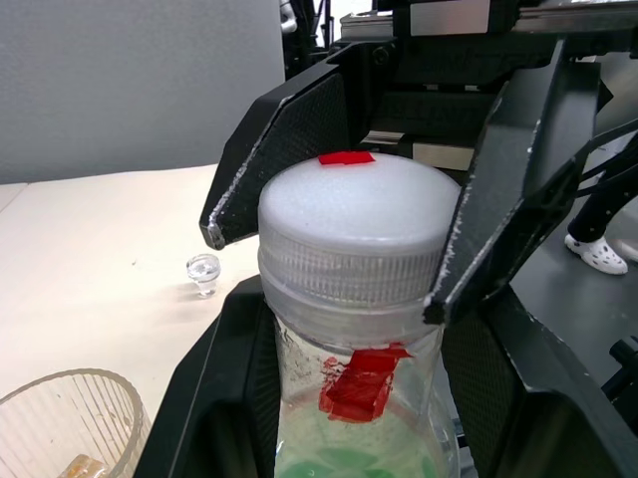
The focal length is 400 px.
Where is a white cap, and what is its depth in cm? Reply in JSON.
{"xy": [353, 234], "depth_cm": 5.5}
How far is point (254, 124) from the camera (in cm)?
7.4
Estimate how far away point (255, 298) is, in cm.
7.2
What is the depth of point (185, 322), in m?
0.320
